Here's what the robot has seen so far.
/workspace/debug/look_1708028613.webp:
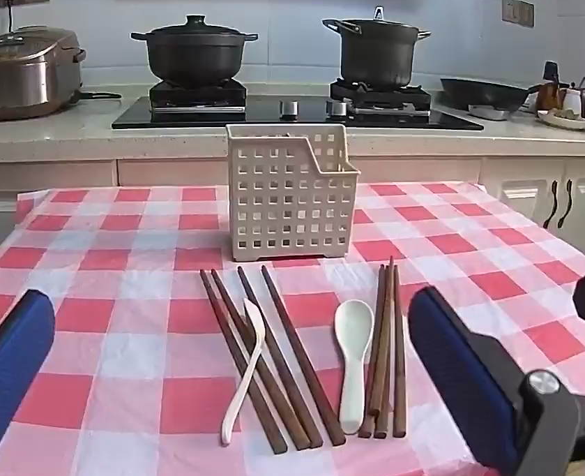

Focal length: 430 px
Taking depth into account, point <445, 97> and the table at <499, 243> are 91.4 cm apart.
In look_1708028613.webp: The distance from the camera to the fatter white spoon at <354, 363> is 33.1 cm.
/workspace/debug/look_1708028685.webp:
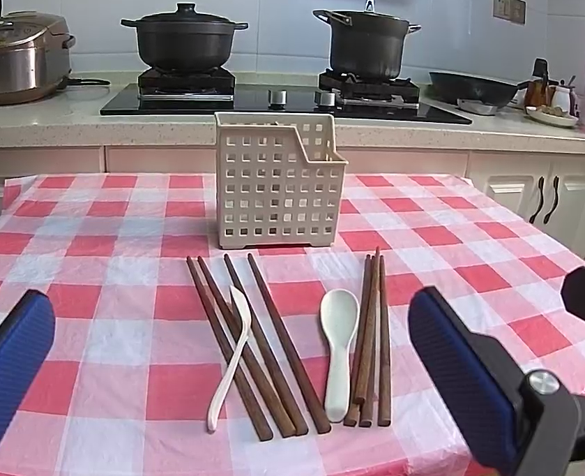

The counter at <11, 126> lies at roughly 61.8 cm from the camera.
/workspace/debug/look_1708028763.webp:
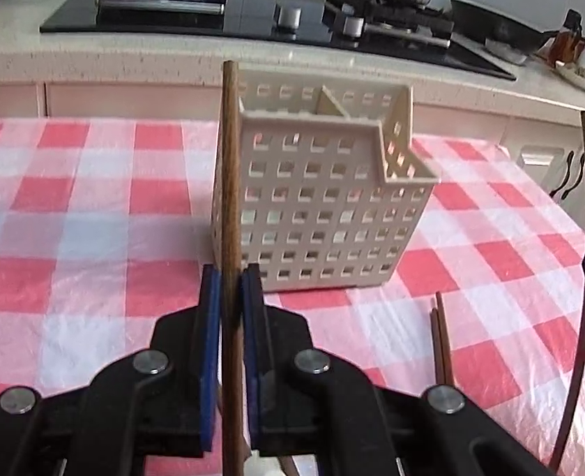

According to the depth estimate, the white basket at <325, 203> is 27.8 cm from the camera.
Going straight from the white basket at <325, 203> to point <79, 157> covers 28.9 cm.
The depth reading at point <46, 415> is 6.3 cm.
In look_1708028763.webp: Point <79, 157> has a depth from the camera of 41.4 cm.
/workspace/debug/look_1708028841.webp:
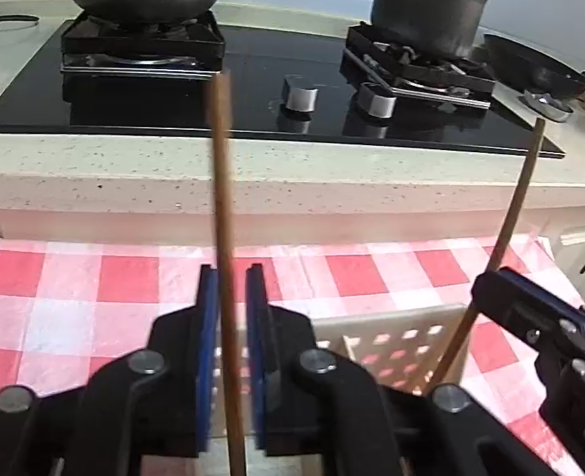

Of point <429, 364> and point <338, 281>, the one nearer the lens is point <429, 364>.
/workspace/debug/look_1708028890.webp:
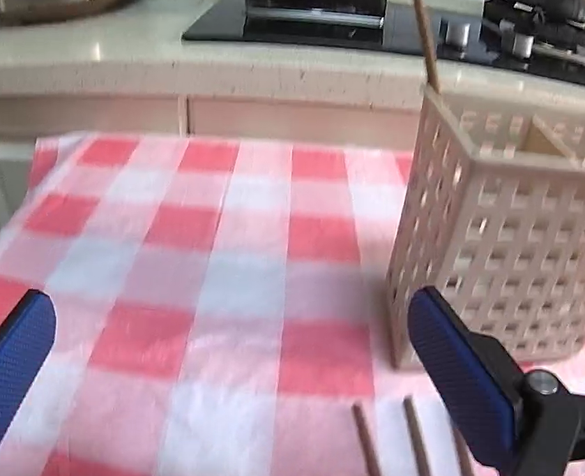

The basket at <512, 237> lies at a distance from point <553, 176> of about 3.4 cm.
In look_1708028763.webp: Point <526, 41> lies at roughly 95.7 cm from the camera.
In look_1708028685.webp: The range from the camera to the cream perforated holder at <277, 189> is 48.7 cm.
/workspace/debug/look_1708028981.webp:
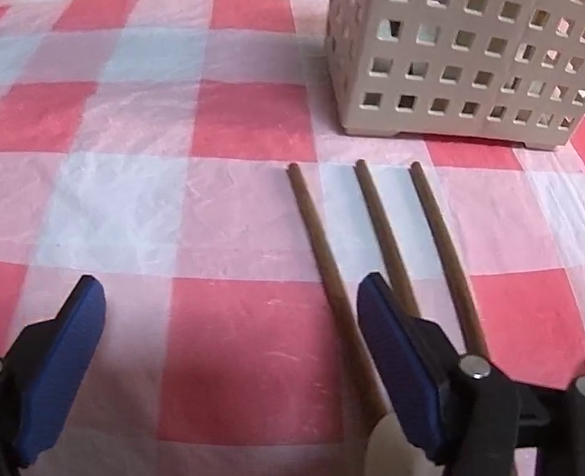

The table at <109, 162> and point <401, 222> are 12.8 cm apart.
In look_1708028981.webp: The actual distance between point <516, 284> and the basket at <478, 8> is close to 11.4 cm.
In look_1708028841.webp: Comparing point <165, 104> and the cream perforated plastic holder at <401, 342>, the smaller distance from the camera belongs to the cream perforated plastic holder at <401, 342>.
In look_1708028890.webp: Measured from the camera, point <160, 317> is 27.0 cm away.
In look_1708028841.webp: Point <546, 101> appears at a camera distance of 77.0 cm.
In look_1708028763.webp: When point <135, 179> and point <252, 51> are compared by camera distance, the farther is point <252, 51>.
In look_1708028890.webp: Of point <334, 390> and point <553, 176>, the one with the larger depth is point <334, 390>.
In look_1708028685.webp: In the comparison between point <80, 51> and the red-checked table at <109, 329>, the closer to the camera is the red-checked table at <109, 329>.
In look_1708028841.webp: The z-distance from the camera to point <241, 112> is 46.3 cm.
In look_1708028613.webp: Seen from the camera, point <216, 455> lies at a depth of 26.0 cm.
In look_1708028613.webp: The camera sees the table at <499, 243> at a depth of 57.9 cm.
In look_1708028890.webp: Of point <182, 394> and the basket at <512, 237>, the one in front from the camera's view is the basket at <512, 237>.
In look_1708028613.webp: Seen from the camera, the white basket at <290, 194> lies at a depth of 48.2 cm.
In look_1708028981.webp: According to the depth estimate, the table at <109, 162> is 17.4 cm from the camera.
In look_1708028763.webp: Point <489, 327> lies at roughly 34.4 cm from the camera.
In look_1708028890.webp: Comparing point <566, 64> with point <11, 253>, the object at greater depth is point <566, 64>.
